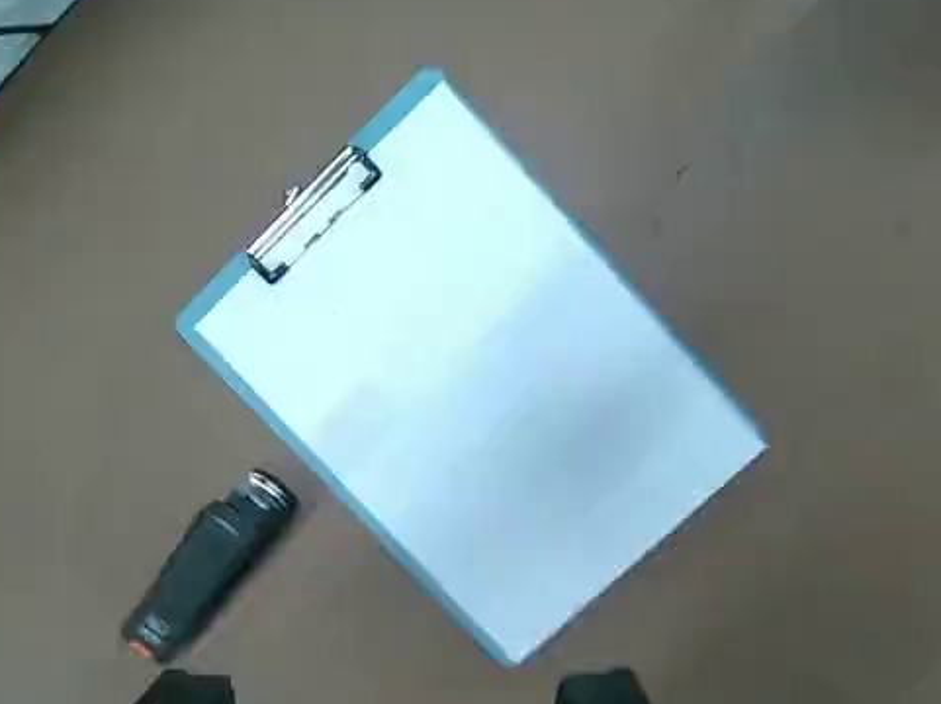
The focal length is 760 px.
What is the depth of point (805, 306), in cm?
45.6
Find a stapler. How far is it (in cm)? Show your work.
Pixel: (214, 570)
Edges: (135, 650), (278, 479)
Size in pixels = sqrt((278 - 135)^2 + (650 - 479)^2) = 223 px
True size: about 13.1 cm
Depth = focal length * true size / size in pixels = 760 * 13.1 / 223 = 44.6 cm
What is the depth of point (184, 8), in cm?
44.3
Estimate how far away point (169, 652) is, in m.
0.45
